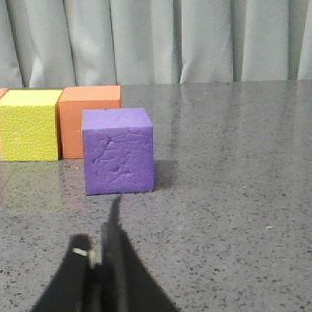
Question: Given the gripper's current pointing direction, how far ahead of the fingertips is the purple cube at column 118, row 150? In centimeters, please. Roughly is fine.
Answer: 26 cm from the fingertips.

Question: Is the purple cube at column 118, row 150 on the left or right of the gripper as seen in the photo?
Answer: Pretty sure it's right.

